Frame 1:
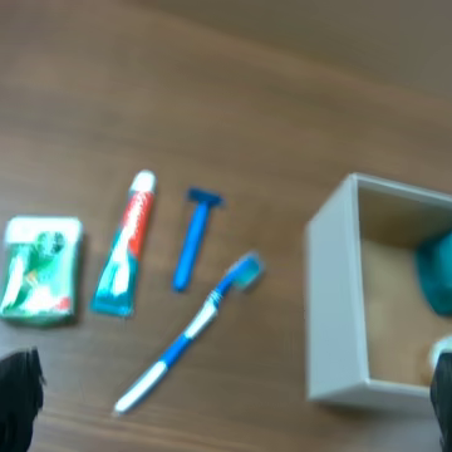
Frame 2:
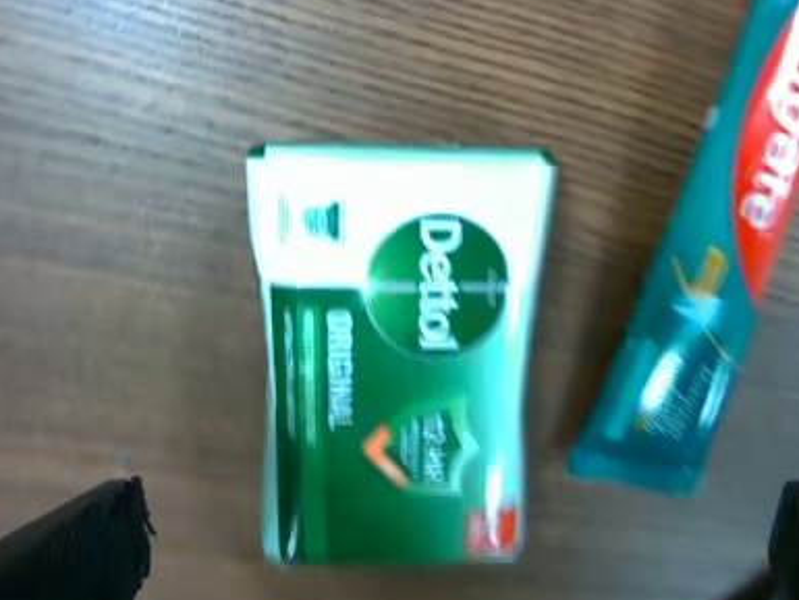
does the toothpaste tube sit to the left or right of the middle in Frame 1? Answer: left
